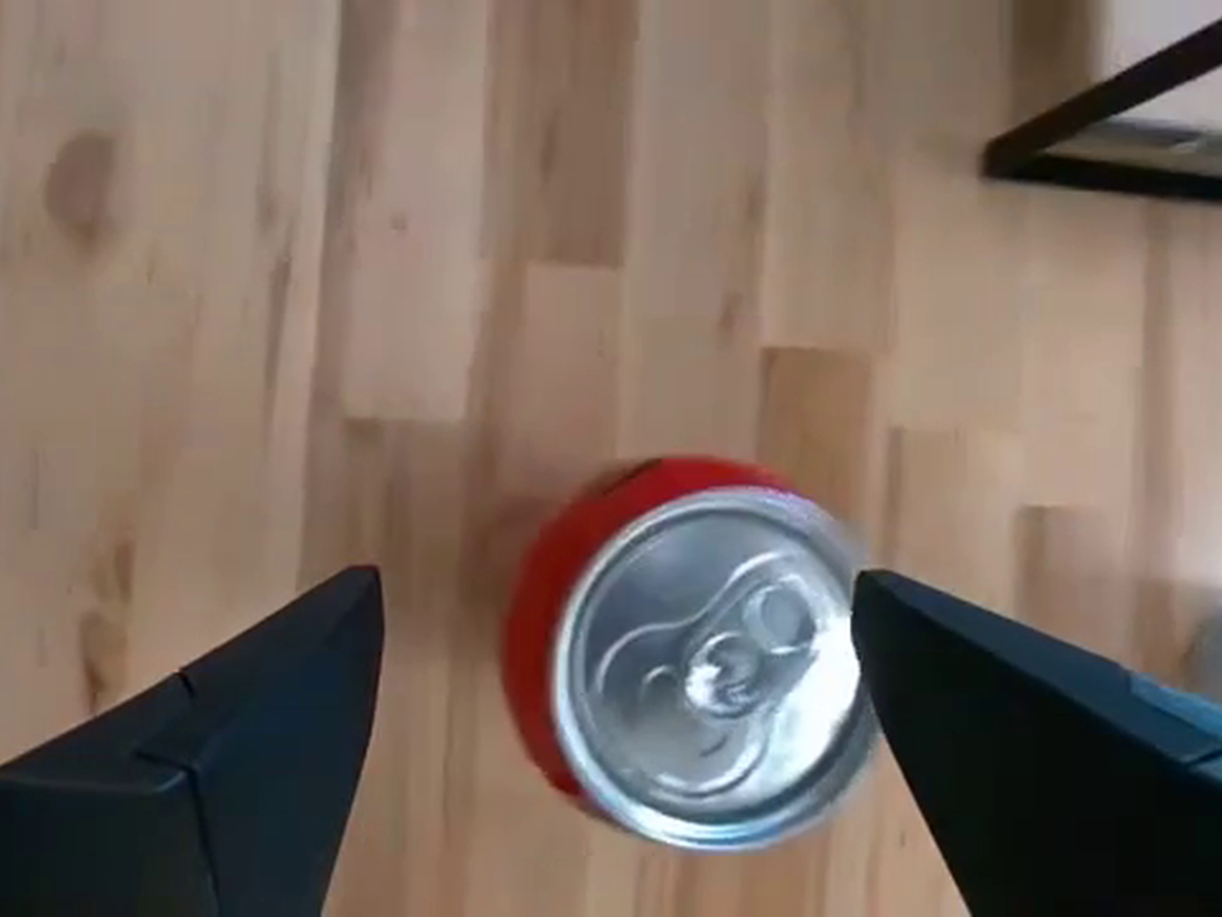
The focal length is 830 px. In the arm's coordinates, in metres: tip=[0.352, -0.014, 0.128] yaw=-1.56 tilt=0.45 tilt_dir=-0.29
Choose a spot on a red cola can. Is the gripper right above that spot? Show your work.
Red cola can: pixel (698, 658)
Spot straight below the gripper: (621, 593)
Gap right in the image ≈ 0.011 m
Gap up in the image ≈ -0.009 m
Image right, in the arm's axes = (cos(yaw), sin(yaw)) = (cos(-1.56), sin(-1.56)) = (0.011, -1.000)
Image up, in the arm's axes = (-sin(yaw), cos(yaw)) = (1.000, 0.011)
Move = gap right × image right + gap up × image up = 0.011 × (0.011, -1.000) + (-0.009) × (1.000, 0.011) = (-0.009, -0.011) m
New position = tip + move = (0.352, -0.014) + (-0.009, -0.011) = (0.343, -0.025) m
Distance to move = √((-0.009)² + (-0.011)²) = 0.014 m
Lined up (within 0.02 m)? 0.014 < 0.02, so yes
